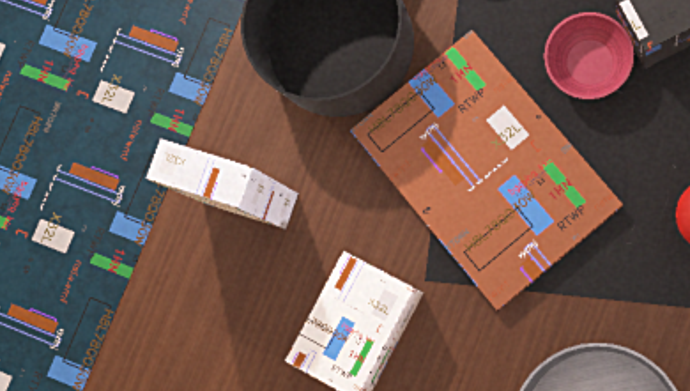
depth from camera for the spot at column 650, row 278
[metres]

1.33

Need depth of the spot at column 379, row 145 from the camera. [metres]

1.39

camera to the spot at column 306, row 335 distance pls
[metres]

1.33

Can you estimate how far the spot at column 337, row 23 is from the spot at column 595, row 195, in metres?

0.34

